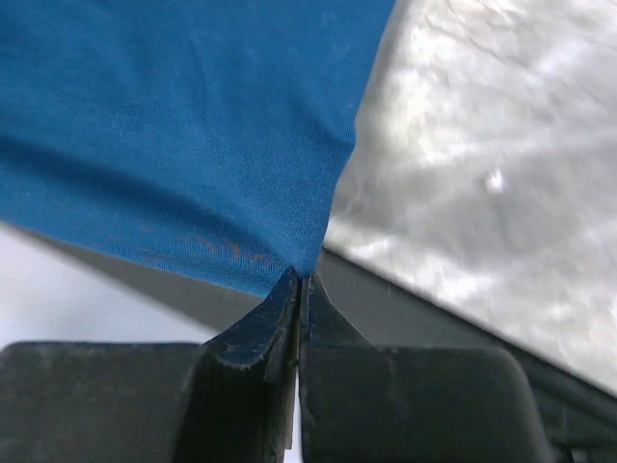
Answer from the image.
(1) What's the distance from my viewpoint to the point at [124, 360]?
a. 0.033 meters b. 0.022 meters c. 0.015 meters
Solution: a. 0.033 meters
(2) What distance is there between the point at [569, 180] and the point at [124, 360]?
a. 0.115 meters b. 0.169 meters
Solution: b. 0.169 meters
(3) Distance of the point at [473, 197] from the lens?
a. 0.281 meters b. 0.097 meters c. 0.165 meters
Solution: c. 0.165 meters
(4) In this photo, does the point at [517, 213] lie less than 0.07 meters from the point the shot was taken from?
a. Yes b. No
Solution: b. No
